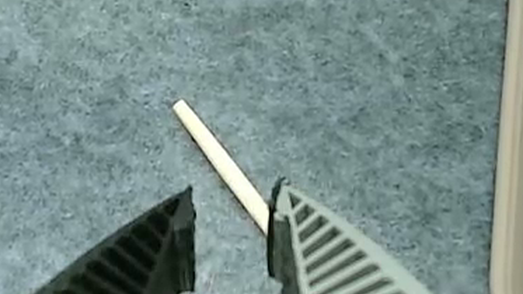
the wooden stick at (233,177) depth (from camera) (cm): 18.3
